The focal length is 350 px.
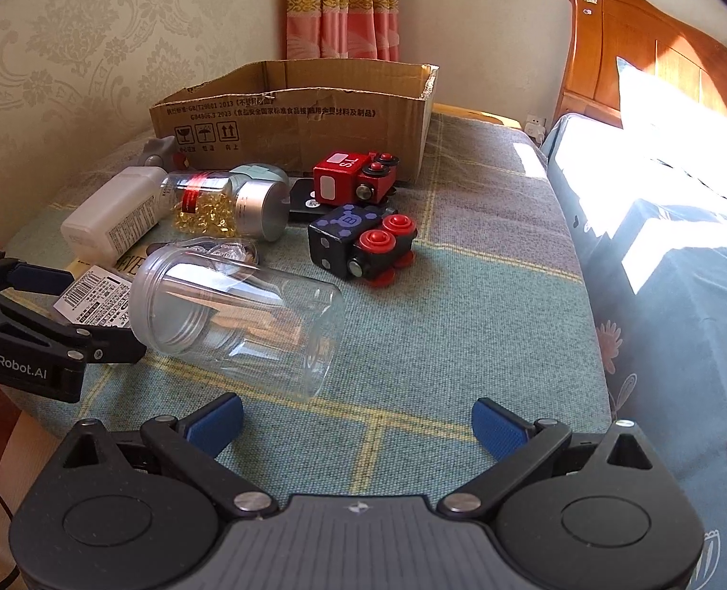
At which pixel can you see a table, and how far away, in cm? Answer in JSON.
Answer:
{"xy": [465, 299], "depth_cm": 20.0}

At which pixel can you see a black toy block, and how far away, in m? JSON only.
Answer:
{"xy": [363, 243], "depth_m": 0.187}

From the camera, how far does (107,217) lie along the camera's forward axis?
0.20 m

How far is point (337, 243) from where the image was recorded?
0.624 ft

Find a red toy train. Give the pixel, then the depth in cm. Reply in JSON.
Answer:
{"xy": [353, 178], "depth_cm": 22.5}

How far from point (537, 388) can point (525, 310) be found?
0.05 metres

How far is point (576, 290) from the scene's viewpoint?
0.695ft

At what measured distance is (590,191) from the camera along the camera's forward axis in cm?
80.0

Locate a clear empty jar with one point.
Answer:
[236,319]

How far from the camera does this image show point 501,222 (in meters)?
0.26

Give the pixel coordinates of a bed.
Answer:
[665, 257]

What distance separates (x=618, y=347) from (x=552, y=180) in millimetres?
758

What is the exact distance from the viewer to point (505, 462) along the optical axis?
6.7 cm

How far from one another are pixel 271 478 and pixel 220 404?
42 millimetres

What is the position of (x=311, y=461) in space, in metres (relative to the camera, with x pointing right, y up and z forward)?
(-0.021, -0.068, 0.132)

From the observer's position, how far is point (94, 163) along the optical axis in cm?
34.8

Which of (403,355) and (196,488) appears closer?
(196,488)

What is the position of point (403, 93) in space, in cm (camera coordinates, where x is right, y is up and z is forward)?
(5.6, 28.0, 43.4)

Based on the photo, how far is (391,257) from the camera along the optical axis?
19.8cm

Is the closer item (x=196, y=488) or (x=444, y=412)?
(x=196, y=488)

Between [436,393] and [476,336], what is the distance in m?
0.04

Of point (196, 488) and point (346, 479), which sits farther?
point (346, 479)
